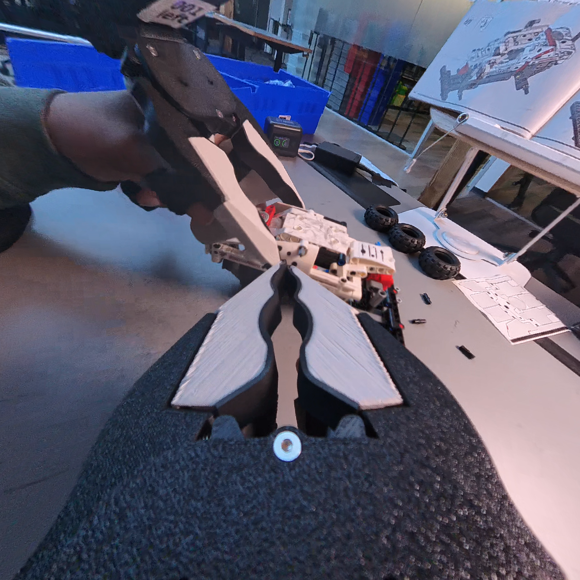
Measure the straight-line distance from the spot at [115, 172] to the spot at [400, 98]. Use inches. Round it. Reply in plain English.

The segment joining the spot at [115, 172] and the spot at [400, 98] has a length of 214 inches.

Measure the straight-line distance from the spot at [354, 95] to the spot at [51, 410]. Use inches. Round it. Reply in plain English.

The segment joining the spot at [354, 95] and the spot at [51, 410] has a length of 222 inches.

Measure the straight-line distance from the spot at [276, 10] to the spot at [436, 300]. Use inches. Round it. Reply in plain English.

The segment joining the spot at [276, 10] and the spot at [436, 300] has a length of 286 inches.

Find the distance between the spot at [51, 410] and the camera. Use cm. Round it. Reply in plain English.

Measured from the camera, the spot at [51, 410] is 15 centimeters away.

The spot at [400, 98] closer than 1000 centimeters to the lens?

Yes

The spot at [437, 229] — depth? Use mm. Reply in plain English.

The spot at [437, 229] appears at a camera distance of 458 millimeters.

